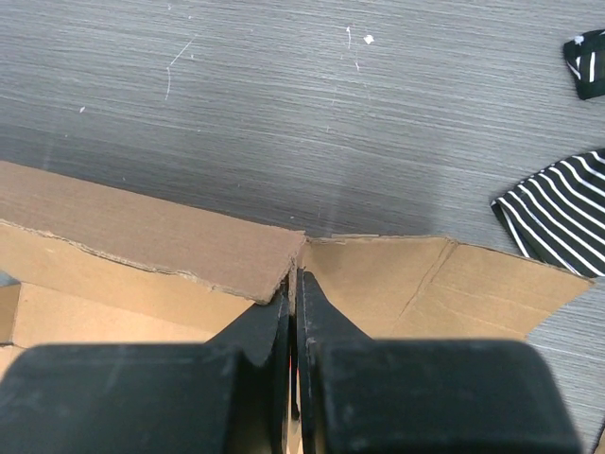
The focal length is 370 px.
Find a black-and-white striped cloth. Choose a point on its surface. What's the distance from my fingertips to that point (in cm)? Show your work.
Where the fingertips would meet: at (292, 275), depth ≈ 14.9 cm
Black-and-white striped cloth: at (584, 51), depth ≈ 28.2 cm
Ahead = object depth - fingertip depth = 28.2 - 14.9 = 13.3 cm
Right of the fingertips ≈ 22.2 cm
Down from the fingertips ≈ -15.5 cm
Straight-line distance = √(ahead² + right² + down²) = √(13.3² + 22.2² + (-15.5)²) = 30.2 cm
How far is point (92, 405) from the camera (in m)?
0.032
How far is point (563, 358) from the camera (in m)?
0.293
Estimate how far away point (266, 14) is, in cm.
31.9
